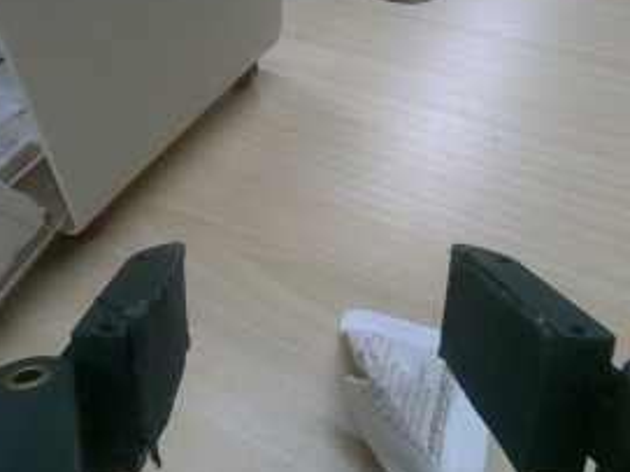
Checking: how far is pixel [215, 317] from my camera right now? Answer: 17.1 centimeters.
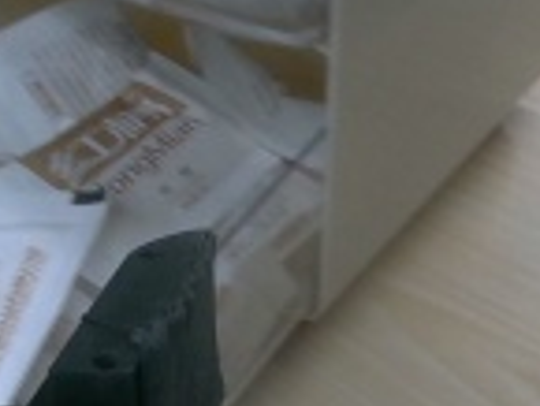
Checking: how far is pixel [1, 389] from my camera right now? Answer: 17.1 centimeters.
